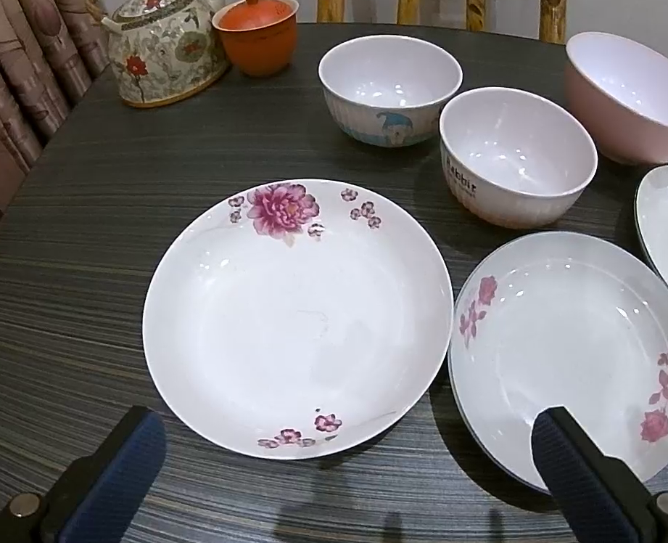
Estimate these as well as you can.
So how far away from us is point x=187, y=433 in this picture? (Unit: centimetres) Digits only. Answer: 24.1
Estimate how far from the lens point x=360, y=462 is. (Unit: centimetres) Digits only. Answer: 22.8
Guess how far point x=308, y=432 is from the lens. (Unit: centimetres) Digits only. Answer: 22.5
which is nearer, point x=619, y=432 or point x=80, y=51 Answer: point x=619, y=432
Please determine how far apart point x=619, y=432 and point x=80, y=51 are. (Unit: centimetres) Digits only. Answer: 103.1
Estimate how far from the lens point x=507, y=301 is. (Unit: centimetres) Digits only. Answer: 26.1
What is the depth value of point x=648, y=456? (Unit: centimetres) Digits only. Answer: 19.1
